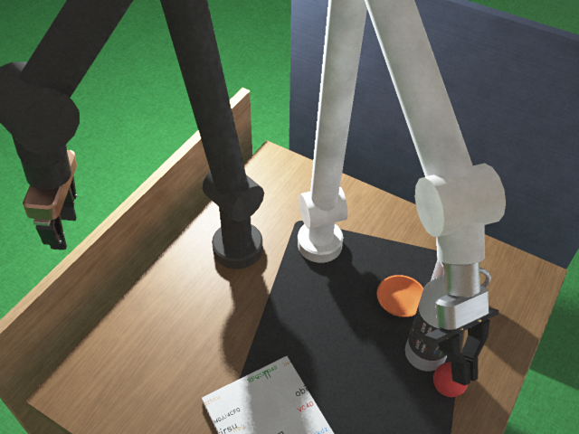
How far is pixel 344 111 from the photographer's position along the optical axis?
1010 mm

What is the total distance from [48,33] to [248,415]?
685mm

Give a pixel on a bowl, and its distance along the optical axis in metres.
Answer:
(400, 295), 1.262 metres

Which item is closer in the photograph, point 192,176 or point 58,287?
point 58,287

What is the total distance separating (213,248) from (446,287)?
25.21 inches

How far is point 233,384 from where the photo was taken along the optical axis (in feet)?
3.694

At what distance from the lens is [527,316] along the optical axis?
124.3cm

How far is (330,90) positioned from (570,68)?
1.610 feet

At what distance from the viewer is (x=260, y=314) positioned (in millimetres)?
1238

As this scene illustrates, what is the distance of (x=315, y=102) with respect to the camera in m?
1.565

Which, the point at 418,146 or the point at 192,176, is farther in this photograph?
the point at 192,176

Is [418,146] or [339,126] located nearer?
[418,146]

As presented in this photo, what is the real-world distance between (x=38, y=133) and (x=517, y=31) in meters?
0.859

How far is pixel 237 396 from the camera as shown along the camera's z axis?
3.647 feet

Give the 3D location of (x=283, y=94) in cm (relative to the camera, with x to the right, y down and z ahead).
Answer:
(-2.4, -50.1, 260.6)

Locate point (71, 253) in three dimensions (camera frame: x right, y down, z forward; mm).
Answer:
(-401, 67, 1175)

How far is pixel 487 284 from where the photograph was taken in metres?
1.221

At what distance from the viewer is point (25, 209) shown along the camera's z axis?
2.729 feet
